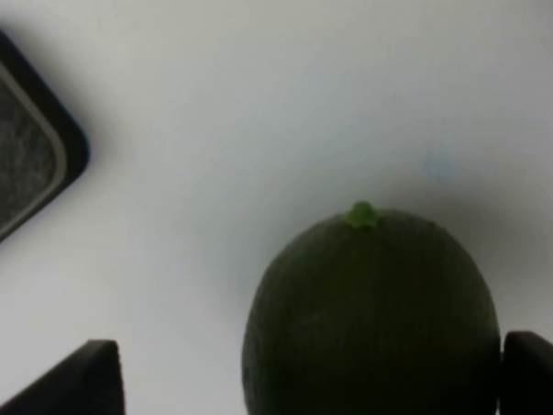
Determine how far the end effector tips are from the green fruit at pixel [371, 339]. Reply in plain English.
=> Distance from the fingertips to the green fruit at pixel [371, 339]: 2.4 centimeters.
